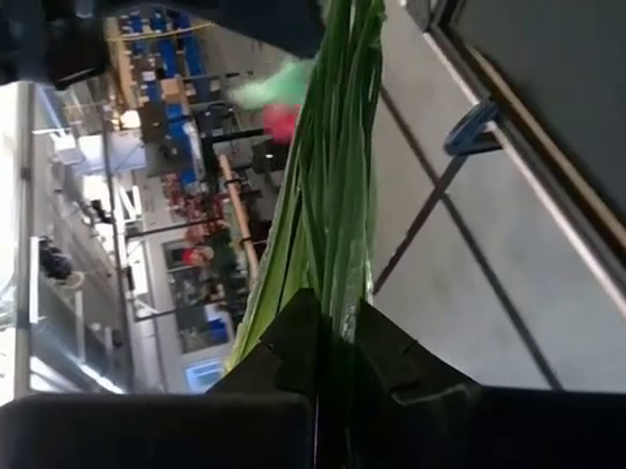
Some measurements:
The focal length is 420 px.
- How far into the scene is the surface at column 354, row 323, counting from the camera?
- The scene depth at the surface at column 354, row 323 is 0.08 meters.
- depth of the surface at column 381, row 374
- The distance between the lens and the surface at column 381, row 374 is 0.06 meters.
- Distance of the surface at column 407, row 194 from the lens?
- Along the camera's viewing axis, the surface at column 407, row 194 is 2.55 meters out.
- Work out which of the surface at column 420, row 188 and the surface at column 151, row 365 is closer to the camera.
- In this photo, of the surface at column 420, row 188 and the surface at column 151, row 365, the one closer to the camera is the surface at column 420, row 188.
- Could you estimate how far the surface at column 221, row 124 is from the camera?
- From where the picture was taken, the surface at column 221, row 124 is about 4.83 meters away.
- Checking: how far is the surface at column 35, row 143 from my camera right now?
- Relative to the camera, the surface at column 35, row 143 sits at a depth of 4.15 meters.
